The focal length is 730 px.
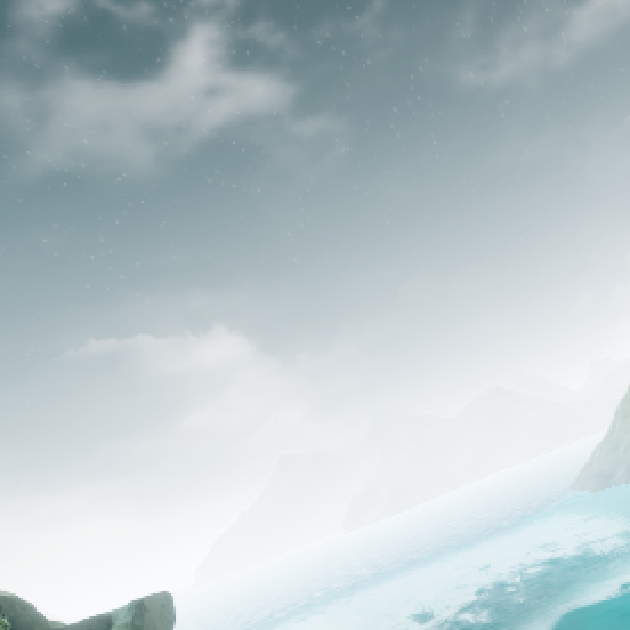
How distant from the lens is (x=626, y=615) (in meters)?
36.9

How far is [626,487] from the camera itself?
5605 centimetres

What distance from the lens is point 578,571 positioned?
53256mm

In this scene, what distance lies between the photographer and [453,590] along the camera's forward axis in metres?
67.1

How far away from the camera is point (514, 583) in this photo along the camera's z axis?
200ft

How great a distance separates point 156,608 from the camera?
1249 inches

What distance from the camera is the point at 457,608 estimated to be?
63969mm

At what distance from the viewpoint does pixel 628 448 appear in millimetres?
61339

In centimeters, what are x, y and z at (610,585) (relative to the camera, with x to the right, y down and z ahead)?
(1761, 1553, 4329)

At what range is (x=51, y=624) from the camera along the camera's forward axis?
32.8 meters
